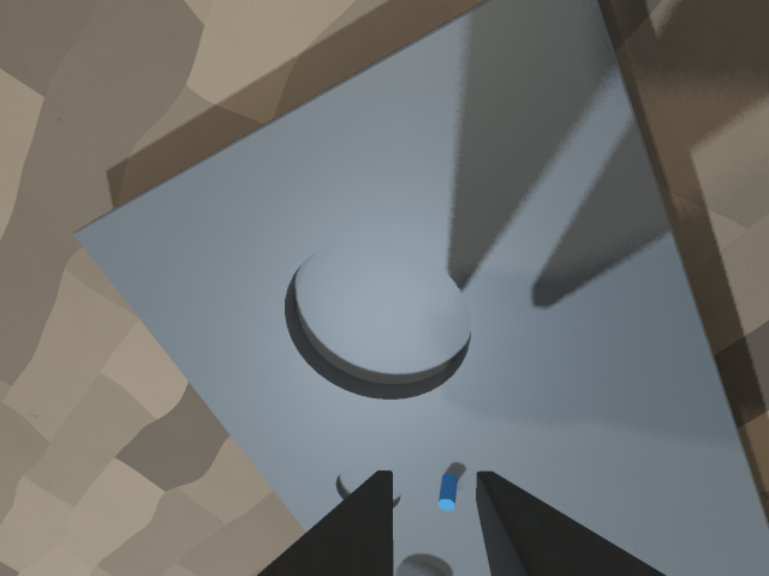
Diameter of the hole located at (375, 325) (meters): 0.05
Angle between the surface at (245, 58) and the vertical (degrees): 90
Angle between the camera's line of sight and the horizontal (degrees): 59
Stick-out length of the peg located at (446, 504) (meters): 0.01
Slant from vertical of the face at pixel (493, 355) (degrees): 90
